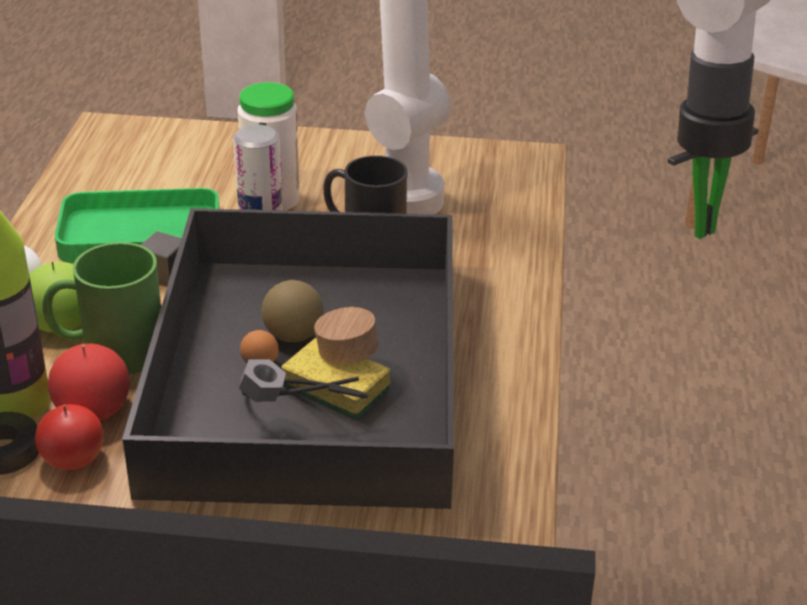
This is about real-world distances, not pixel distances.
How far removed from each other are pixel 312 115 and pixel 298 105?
0.227 feet

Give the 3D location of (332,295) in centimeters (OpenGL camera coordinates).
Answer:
(-8.1, 0.8, -153.7)

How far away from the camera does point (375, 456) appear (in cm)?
122.8

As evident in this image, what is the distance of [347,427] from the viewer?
1351 mm

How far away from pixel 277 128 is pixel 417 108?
0.168m

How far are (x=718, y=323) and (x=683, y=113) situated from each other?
1.578 metres

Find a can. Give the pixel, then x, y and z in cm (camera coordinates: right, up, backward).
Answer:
(258, 168), at (-16.8, 15.6, -157.0)

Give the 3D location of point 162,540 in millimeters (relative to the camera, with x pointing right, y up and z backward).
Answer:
(-156, -155, -879)

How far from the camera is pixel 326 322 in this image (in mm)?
1395

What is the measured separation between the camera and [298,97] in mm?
3676

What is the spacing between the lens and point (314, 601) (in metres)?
0.896

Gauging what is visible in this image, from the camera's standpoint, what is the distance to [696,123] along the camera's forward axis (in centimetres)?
133.1

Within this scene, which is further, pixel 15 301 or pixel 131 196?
pixel 131 196

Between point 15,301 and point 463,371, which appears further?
point 463,371

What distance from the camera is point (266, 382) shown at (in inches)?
51.52

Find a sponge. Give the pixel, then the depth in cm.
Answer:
(330, 372), 137.7 cm

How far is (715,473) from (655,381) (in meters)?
0.275

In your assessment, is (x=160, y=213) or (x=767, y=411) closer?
(x=160, y=213)

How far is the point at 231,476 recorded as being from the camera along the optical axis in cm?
124.7
